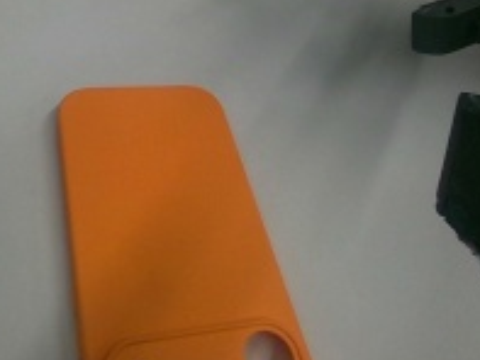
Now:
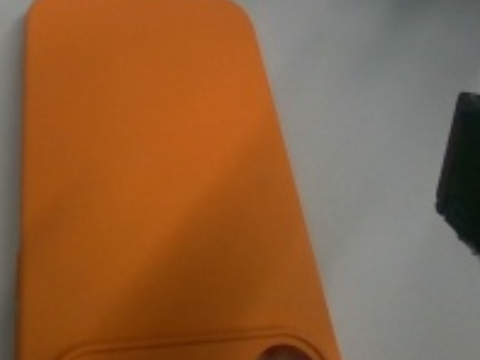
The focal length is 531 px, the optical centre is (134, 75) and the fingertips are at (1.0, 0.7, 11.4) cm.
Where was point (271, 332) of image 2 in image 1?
[253, 322]
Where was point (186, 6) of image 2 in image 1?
[173, 96]
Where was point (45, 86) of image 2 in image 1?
[77, 162]
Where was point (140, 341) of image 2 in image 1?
[163, 334]
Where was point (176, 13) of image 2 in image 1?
[167, 102]
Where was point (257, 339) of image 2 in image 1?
[244, 327]
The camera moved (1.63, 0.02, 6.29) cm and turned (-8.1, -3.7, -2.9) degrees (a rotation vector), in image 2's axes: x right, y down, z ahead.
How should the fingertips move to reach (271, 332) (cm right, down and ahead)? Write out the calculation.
Same point in image 1: (253, 322)
Lens distortion: small
With the camera's turn undone = (253, 322) rotated by (8.1, 3.7, 2.9) degrees = (272, 245)
Disparity in y = 245 - 332 = -87 px
Pixels from centre = 245 - 75 = 170 px
Depth = (focal length · move down - pixels from centre · move ahead) / disparity = (531 · 0.02 - 170 · 6.29) / (-87) = (10.62 - 1069.3) / (-87) = -1058.68 / (-87) = 12.2 cm
Right of the camera = (x - centre x) · depth / focal length = (271 - 134) · 12.2 / 531 = 3.1 cm
Down from the camera = (y - centre y) · depth / focal length = (332 - 75) · 12.2 / 531 = 5.9 cm
Offset = (right, down, depth) - fingertips = (3.1, 5.9, 12.2) - (1.0, 0.7, 11.4) = (2.1, 5.2, 0.8) cm
Would closing now pinch that exact spot? no
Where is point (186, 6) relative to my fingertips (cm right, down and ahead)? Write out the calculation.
Same point in image 1: (173, 96)
Lens distortion: small
With the camera's turn undone = (173, 96) rotated by (8.1, 3.7, 2.9) degrees = (209, 23)
Disparity in x = 209 - 186 = 23 px
Pixels from centre = 209 - 134 = 75 px
Depth = (focal length · move right - pixels from centre · move ahead) / disparity = (531 · 1.63 - 75 · 6.29) / 23 = (865.53 - 471.75) / 23 = 393.78 / 23 = 17.1 cm
Right of the camera = (x - centre x) · depth / focal length = (186 - 134) · 17.1 / 531 = 1.7 cm
Down from the camera = (y - centre y) · depth / focal length = (6 - 75) · 17.1 / 531 = -2.2 cm
Offset = (right, down, depth) - fingertips = (1.7, -2.2, 17.1) - (1.0, 0.7, 11.4) = (0.7, -2.9, 5.7) cm
Would closing now pinch that exact spot? no
